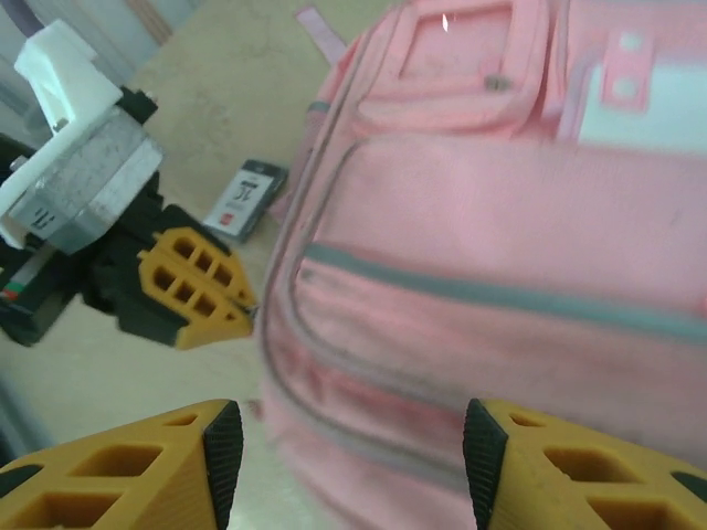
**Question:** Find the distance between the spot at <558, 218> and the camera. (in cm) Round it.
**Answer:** 21cm

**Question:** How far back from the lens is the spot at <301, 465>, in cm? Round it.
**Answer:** 21cm

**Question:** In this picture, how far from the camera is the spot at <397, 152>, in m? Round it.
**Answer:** 0.25m

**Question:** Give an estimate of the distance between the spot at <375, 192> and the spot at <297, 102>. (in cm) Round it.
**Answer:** 27cm

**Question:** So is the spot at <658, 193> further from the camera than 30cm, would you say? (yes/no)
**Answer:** no

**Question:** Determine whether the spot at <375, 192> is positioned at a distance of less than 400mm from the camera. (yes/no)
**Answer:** yes

